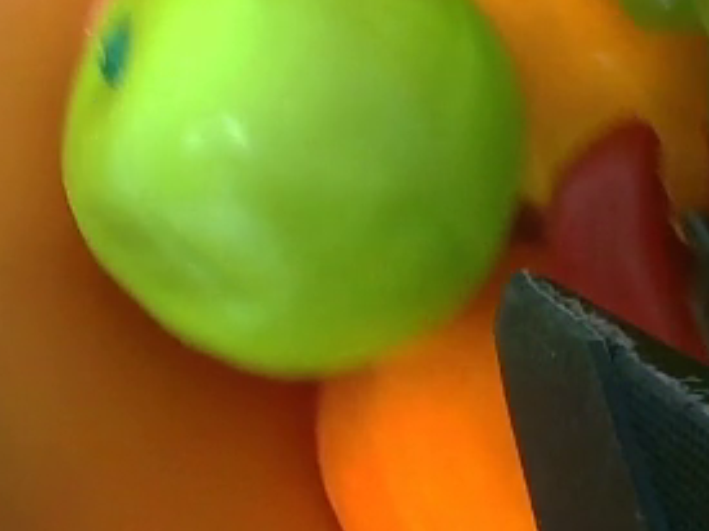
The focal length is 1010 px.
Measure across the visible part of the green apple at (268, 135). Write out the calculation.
Real size ≈ 7.8 cm
Opposite edges: (74, 91), (516, 193)
Size in the image = √((516 − 74)² + (193 − 91)²) = 454 px
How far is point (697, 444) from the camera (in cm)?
9.2
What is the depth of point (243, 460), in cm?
20.0
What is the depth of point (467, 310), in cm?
18.1
